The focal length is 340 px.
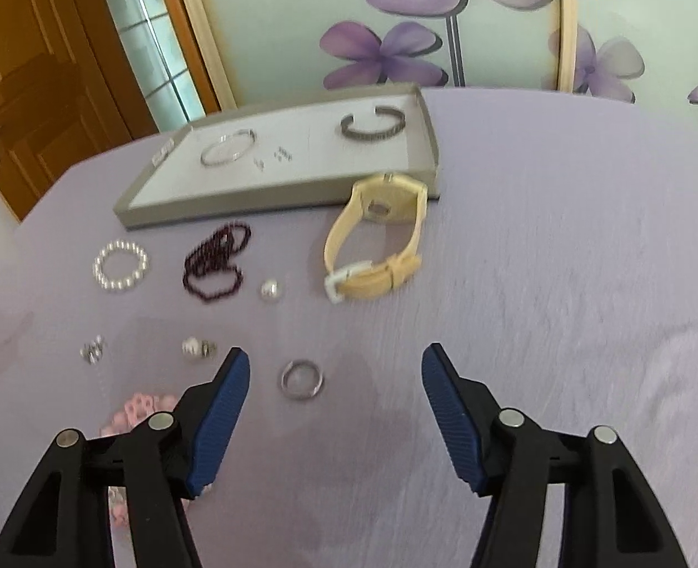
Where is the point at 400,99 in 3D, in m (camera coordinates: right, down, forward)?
(0.061, -0.207, 0.345)

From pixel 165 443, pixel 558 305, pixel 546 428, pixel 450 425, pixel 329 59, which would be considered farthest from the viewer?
pixel 329 59

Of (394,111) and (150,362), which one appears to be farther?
(394,111)

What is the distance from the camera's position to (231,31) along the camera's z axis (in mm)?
587

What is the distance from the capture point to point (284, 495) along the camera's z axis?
0.132m

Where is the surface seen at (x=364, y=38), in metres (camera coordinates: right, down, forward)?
(0.039, -0.524, 0.600)

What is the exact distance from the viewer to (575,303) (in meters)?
0.167

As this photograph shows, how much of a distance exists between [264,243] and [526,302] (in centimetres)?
17.7

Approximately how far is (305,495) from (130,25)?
8.050 ft

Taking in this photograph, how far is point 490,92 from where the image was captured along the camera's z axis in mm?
365

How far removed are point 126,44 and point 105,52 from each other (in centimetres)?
36.0

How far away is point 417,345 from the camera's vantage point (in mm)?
172

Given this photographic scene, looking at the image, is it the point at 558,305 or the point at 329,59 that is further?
the point at 329,59

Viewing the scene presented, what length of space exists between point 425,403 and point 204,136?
39.7 cm

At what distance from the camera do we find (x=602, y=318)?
0.157 metres

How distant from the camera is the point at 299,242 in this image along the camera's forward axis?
235mm

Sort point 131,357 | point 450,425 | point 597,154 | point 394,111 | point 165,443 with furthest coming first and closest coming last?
point 394,111 > point 597,154 > point 131,357 > point 450,425 > point 165,443

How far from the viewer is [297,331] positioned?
189 mm

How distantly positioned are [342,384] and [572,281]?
0.148 metres

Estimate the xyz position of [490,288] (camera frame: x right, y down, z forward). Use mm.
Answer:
(82, 3, 186)

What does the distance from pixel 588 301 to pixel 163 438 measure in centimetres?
21.1

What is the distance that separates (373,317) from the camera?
0.187 metres

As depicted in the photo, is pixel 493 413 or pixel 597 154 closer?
pixel 493 413
